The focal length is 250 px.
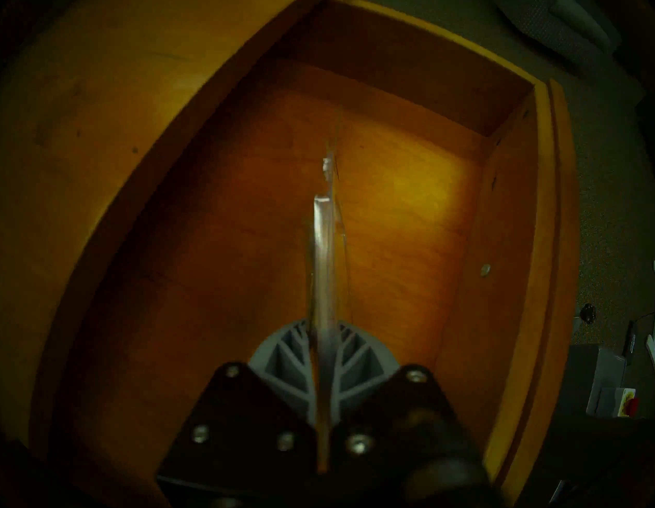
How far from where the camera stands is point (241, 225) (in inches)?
7.61

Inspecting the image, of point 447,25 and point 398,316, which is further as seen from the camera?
point 447,25

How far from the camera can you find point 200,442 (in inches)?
2.17

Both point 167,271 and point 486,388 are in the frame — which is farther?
point 167,271

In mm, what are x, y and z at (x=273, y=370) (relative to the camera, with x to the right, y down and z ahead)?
(-21, 45, 94)

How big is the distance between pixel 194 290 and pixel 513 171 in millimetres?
252

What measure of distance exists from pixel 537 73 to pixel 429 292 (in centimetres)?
177.4

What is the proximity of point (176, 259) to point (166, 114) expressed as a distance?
0.374 feet

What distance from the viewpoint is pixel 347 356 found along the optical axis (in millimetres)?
100

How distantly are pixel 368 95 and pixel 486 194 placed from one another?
5.82 inches

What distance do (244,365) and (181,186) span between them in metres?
0.175

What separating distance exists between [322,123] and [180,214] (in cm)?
14.8

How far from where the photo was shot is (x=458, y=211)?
0.698 feet

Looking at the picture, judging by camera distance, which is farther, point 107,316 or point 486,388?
point 107,316

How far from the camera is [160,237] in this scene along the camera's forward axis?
184 millimetres

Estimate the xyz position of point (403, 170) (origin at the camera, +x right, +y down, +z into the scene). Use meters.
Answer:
(0.068, -0.074, 0.219)

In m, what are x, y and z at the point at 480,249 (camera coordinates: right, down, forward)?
(0.115, -0.003, 0.181)

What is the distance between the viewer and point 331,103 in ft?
0.766

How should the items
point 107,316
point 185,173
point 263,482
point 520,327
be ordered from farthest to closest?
1. point 185,173
2. point 107,316
3. point 520,327
4. point 263,482

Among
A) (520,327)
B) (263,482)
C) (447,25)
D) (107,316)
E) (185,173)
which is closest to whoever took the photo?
(263,482)

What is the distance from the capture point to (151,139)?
0.311 ft

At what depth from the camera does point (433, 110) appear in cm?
24.2

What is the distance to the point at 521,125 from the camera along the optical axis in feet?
0.585
